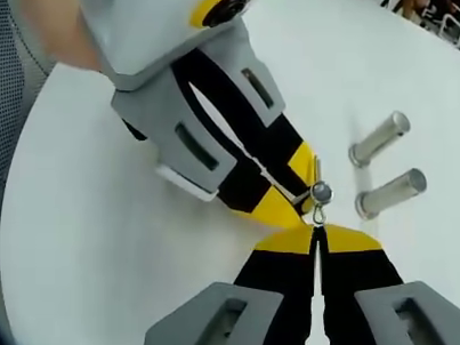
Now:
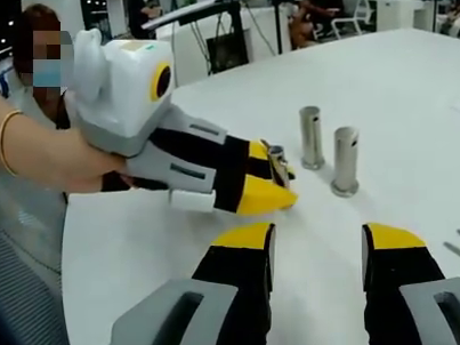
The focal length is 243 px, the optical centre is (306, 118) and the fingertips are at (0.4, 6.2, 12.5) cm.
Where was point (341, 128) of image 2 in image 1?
[416, 170]
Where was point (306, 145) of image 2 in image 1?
[369, 140]
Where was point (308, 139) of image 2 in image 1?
[376, 138]
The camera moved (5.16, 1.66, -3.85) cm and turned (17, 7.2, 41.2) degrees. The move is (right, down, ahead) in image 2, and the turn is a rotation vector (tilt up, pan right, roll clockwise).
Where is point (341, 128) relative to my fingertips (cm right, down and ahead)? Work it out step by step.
In image 1: (416, 170)
Lens distortion: too large to triangulate
Estimated depth: about 19.3 cm
Right of the camera = (x - centre x) * depth / focal length = (341 - 306) * 19.3 / 243 = 2.8 cm
Down from the camera = (y - centre y) * depth / focal length = (128 - 118) * 19.3 / 243 = 0.8 cm
Offset = (right, down, depth) - fingertips = (2.8, 0.8, 19.3) - (0.4, 6.2, 12.5) = (2.4, -5.4, 6.8) cm
Would the fingertips close on that exact spot? no
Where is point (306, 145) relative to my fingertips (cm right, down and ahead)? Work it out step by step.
In image 1: (369, 140)
Lens distortion: small
Without the rotation = (369, 140) rotated by (-17, -7.2, -41.2) degrees = (366, 170)
Disparity in x = 366 - 306 = 60 px
Pixels from centre = 366 - 306 = 60 px
Depth = (focal length * move right - pixels from centre * move ahead) / disparity = (243 * 5.16 - 60 * (-3.85)) / 60 = (1253.88 - (-231)) / 60 = 1484.88 / 60 = 24.7 cm
Right of the camera = (x - centre x) * depth / focal length = (306 - 306) * 24.7 / 243 = 0.0 cm
Down from the camera = (y - centre y) * depth / focal length = (145 - 118) * 24.7 / 243 = 2.7 cm
Offset = (right, down, depth) - fingertips = (0.0, 2.7, 24.7) - (0.4, 6.2, 12.5) = (-0.4, -3.5, 12.2) cm
Would the fingertips close on that exact spot? no
